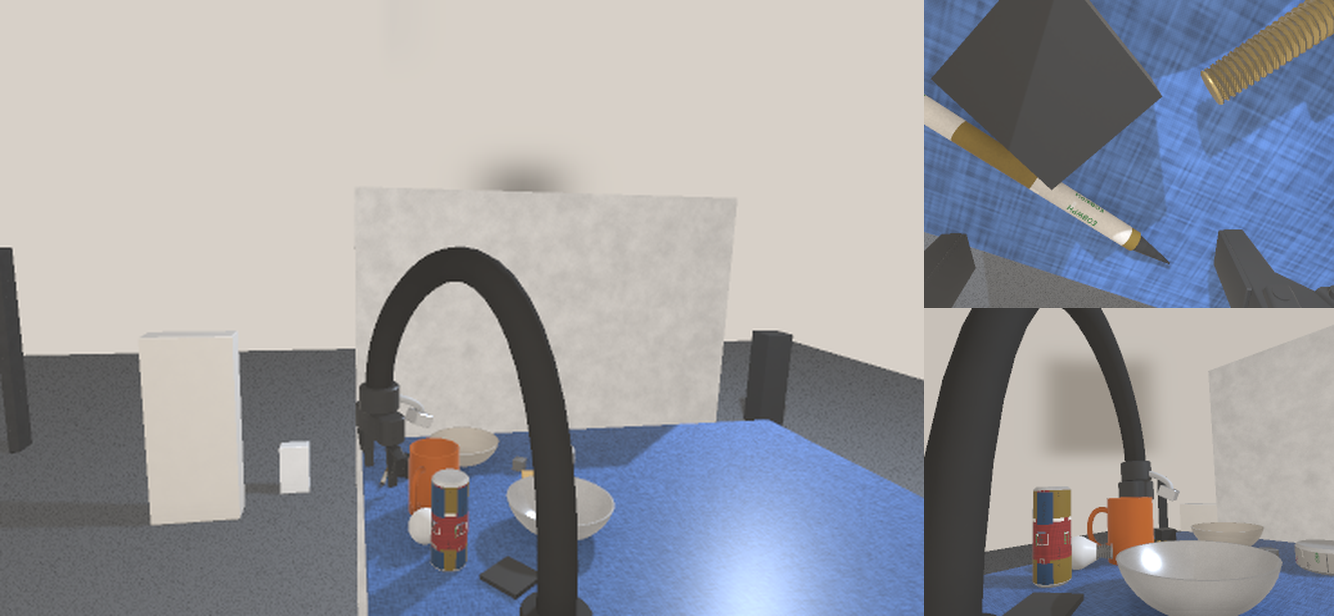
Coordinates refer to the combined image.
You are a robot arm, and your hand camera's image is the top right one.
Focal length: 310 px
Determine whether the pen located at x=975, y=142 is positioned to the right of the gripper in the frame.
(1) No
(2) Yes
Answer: (1) No
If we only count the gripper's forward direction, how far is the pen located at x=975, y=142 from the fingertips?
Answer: 0.8 cm
